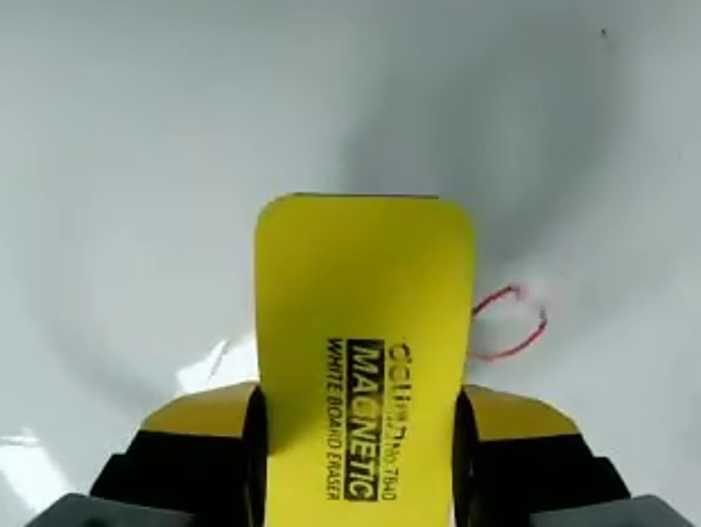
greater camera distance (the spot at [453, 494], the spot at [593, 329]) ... spot at [593, 329]
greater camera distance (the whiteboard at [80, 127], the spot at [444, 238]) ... whiteboard at [80, 127]
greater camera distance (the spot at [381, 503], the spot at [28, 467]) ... spot at [28, 467]
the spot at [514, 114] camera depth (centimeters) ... 16.2
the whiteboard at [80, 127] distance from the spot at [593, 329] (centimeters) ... 22.7
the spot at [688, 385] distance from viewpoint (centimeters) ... 17.4
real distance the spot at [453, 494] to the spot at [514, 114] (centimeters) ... 13.0
